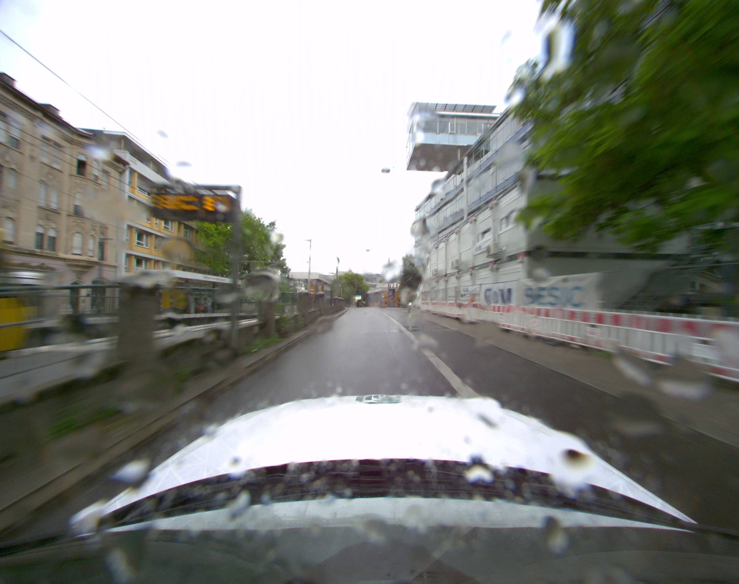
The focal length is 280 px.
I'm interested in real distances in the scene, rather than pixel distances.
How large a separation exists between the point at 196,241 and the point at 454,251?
1875 inches

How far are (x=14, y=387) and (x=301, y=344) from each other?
5.77m

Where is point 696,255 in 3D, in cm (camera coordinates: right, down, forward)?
(1047, -113, 899)

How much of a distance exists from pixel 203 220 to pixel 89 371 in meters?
3.75

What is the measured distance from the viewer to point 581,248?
10.1 metres

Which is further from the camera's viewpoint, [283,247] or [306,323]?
[283,247]

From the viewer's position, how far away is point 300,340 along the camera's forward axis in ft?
30.9

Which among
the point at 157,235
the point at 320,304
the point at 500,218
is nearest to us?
the point at 500,218

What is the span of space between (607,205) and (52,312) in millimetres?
12401

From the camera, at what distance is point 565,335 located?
763 cm

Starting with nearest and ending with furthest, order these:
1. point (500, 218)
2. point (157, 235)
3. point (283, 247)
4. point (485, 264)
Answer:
point (500, 218), point (485, 264), point (157, 235), point (283, 247)

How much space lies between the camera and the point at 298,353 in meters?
7.12

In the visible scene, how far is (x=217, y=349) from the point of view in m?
5.40

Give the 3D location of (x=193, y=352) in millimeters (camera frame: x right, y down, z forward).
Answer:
(-3056, 1037, 4669)

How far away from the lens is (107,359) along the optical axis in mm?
3327

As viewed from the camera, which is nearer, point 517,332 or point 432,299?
point 517,332

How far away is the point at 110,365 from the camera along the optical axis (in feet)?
10.9

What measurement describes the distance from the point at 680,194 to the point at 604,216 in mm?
4830

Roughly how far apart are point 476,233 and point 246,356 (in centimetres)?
1251

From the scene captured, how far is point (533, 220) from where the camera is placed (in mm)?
8451

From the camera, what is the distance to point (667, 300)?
934 centimetres

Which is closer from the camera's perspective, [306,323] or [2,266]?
[2,266]

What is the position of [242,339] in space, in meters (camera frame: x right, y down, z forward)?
(-3.08, 1.12, 6.45)
